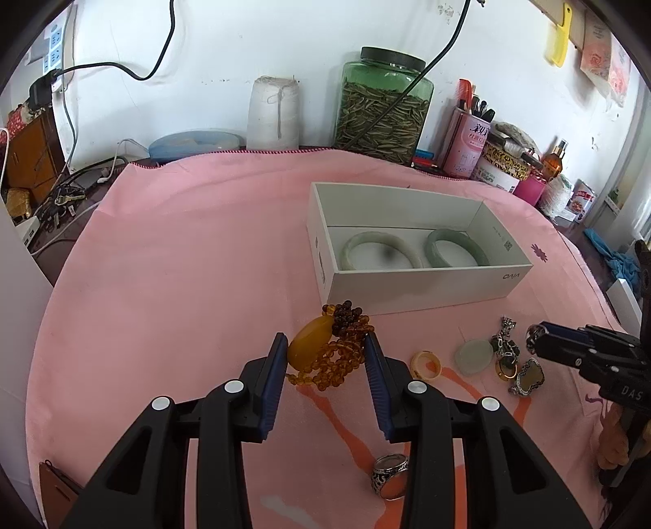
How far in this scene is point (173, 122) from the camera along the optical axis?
11.17 inches

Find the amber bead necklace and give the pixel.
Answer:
[325, 350]

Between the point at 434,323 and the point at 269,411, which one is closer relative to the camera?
the point at 269,411

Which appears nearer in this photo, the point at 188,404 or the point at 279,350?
the point at 188,404

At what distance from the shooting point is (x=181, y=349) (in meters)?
0.135

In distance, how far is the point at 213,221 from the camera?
0.212 meters

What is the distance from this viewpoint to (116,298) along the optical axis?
14.4cm

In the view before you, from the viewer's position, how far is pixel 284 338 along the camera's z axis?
0.115 meters

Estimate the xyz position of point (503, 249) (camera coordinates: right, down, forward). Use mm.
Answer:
(174, -27, 201)

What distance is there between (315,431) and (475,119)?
0.426 metres

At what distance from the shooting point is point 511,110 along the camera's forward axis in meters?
0.296

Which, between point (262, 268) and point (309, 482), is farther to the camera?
point (262, 268)

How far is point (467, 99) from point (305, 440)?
474 mm

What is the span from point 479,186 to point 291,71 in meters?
0.332

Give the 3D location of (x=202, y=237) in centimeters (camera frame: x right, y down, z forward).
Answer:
(-10.8, -3.4, 19.8)

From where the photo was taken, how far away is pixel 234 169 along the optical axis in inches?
9.54

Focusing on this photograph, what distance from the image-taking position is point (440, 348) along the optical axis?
0.159m

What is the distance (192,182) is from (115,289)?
0.143 metres

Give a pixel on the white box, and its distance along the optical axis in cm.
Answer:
(427, 280), 14.8 cm
